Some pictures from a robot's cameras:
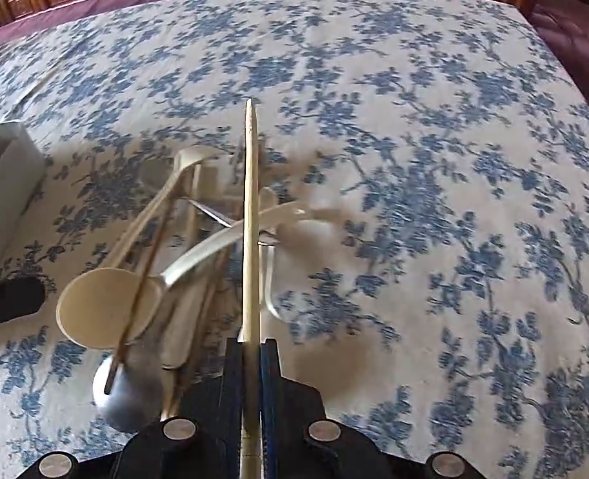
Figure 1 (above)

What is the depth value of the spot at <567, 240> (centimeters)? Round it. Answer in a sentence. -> That's 24 centimetres.
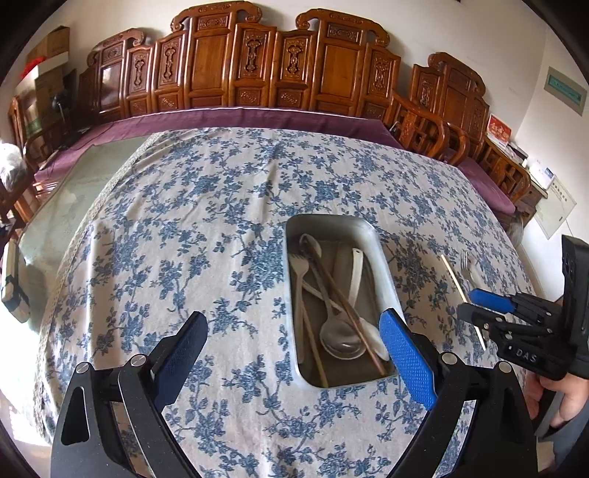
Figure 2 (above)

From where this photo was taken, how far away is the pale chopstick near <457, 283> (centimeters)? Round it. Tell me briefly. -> Close to 32 centimetres.
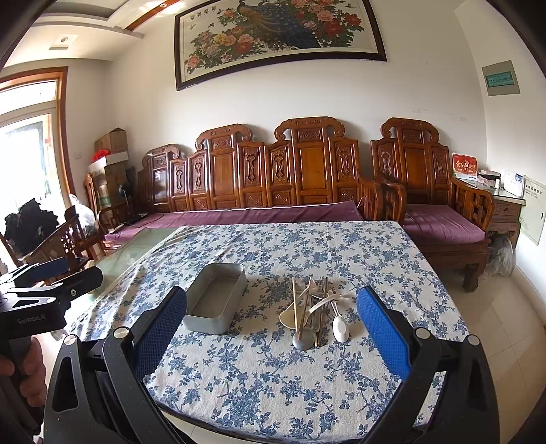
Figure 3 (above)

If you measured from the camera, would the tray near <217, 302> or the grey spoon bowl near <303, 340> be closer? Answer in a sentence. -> The grey spoon bowl is closer.
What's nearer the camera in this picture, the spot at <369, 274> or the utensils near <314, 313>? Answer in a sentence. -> The nearer one is the utensils near <314, 313>.
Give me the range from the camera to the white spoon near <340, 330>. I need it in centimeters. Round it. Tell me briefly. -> 37 centimetres or so.
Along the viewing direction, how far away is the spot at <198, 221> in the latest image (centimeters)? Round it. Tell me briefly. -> Roughly 145 centimetres from the viewpoint.
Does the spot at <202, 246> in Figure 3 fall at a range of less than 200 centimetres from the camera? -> Yes
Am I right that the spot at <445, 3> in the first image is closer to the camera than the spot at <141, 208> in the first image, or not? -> No
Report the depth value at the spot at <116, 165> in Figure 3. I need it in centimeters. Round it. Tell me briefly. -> Close to 166 centimetres.
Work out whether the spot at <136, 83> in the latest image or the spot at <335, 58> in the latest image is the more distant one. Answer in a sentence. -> It's the spot at <136, 83> in the latest image.
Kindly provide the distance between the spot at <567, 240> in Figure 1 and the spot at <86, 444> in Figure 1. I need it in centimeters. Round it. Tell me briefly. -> 34 centimetres
